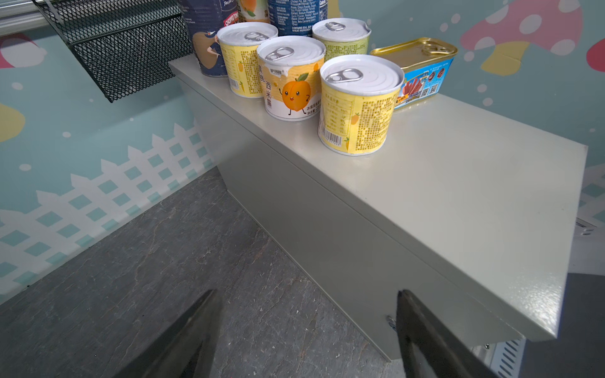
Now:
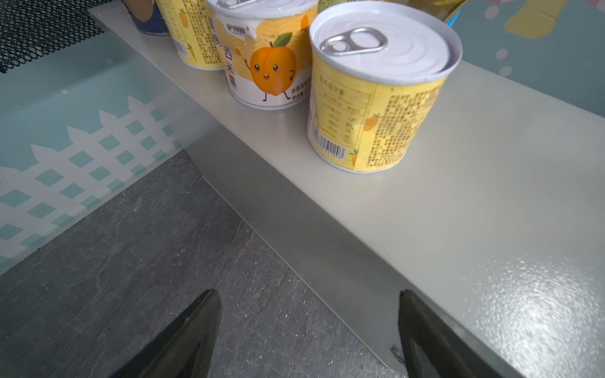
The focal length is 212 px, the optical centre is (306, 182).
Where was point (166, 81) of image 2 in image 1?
[222, 105]
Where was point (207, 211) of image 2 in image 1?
[230, 220]
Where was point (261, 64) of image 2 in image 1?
[289, 91]
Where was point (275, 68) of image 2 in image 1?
[297, 93]
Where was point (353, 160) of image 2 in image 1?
[347, 145]
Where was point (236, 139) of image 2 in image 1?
[270, 138]
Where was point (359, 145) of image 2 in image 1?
[349, 134]
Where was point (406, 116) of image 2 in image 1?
[374, 114]
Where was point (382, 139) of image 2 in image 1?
[363, 130]
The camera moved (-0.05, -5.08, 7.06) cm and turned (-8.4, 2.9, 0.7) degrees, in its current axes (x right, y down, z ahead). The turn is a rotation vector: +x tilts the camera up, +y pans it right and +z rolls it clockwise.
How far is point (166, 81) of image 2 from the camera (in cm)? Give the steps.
Same point in image 1: (222, 105)
Lens distortion: small, but non-square pixels can throw off triangulation
Depth by eye ≈ 19.8 cm
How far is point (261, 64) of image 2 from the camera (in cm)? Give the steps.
Same point in image 1: (289, 91)
Lens distortion: small, but non-square pixels can throw off triangulation
Depth by eye ≈ 13.9 cm
